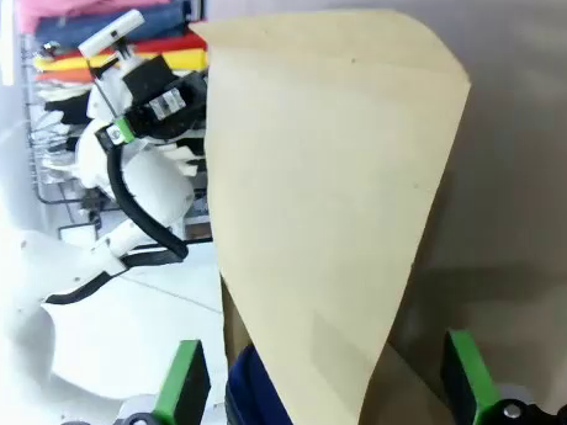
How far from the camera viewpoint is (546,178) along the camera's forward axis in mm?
148

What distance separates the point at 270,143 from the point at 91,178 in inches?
15.81

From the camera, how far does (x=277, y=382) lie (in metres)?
0.229

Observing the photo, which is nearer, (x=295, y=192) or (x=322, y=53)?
(x=322, y=53)

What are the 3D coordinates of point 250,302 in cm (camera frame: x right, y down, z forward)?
(-2.0, 5.4, 26.4)

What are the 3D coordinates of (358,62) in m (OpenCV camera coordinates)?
(0.024, -0.049, 0.138)

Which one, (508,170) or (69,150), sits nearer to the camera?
(508,170)

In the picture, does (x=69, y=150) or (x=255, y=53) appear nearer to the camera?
(x=255, y=53)

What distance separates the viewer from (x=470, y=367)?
0.392 ft

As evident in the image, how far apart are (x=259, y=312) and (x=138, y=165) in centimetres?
33.0

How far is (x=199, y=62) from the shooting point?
159.9 cm

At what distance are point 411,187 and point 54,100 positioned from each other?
1.813 metres

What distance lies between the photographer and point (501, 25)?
15.8 cm

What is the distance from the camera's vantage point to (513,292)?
0.560 ft

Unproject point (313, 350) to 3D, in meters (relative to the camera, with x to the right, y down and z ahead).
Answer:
(0.012, 0.056, 0.175)

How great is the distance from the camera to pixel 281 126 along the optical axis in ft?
0.649

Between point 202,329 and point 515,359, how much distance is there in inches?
65.84

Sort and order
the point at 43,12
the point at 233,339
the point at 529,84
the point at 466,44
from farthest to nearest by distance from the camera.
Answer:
the point at 43,12, the point at 233,339, the point at 466,44, the point at 529,84

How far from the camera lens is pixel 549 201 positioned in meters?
0.148

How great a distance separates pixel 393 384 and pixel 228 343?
0.191 meters

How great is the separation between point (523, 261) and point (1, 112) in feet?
16.537

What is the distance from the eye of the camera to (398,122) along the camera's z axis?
121 millimetres

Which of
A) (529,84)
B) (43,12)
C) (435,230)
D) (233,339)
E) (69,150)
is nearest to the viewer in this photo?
(529,84)
